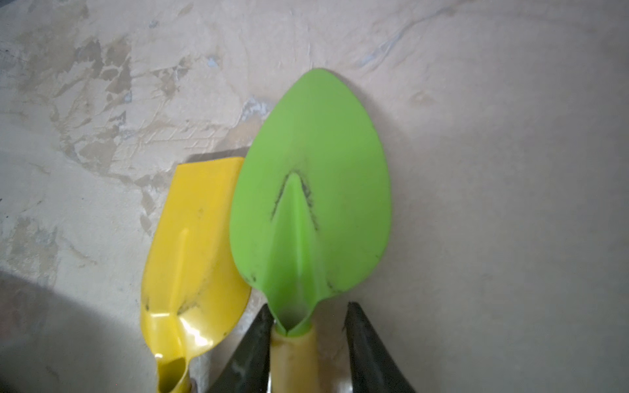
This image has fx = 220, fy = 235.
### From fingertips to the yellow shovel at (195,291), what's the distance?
The yellow shovel at (195,291) is 5.1 cm away.

